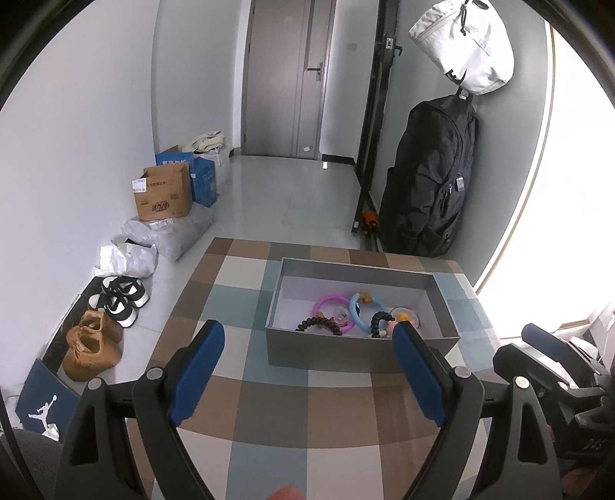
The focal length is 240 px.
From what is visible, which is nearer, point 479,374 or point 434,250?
point 479,374

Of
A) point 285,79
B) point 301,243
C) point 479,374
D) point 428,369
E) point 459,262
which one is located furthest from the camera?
point 285,79

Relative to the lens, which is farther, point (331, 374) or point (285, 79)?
point (285, 79)

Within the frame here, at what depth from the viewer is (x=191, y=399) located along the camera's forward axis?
0.066m

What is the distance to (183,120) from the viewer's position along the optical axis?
1.211m

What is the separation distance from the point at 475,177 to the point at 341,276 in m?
0.450

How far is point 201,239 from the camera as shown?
109.0 centimetres

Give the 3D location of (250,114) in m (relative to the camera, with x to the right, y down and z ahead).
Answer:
(-0.591, -1.550, 2.076)

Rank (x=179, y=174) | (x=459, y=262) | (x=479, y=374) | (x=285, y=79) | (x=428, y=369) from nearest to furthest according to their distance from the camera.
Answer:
(x=428, y=369), (x=479, y=374), (x=459, y=262), (x=179, y=174), (x=285, y=79)

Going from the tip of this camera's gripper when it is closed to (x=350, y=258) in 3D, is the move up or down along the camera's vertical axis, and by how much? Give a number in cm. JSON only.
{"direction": "up", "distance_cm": 4.1}

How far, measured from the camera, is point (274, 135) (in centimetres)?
222.9

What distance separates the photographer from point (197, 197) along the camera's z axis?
117.2cm

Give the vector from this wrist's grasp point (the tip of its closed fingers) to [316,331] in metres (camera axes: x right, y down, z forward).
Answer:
(0.010, 0.041, 0.124)

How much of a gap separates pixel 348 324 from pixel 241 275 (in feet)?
0.513

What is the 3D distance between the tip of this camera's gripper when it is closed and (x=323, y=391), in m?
0.113

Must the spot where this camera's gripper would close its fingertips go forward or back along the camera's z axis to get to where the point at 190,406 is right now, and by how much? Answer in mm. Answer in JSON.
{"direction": "back", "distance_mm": 67}

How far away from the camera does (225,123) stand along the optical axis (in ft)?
6.275

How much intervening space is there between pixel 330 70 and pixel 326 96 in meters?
0.293

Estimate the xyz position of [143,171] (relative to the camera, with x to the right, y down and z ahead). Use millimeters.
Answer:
(-823, -460, 924)

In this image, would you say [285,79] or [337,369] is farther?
[285,79]

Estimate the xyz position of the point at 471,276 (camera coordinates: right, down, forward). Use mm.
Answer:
(384, 33, 457)

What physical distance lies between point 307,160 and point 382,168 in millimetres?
1403

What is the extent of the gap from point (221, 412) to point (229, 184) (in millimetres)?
1720

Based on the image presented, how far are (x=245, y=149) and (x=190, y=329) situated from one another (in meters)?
2.528

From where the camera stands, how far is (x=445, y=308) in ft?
0.715

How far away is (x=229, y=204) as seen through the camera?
1.402 meters

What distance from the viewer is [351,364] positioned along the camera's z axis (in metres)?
0.207
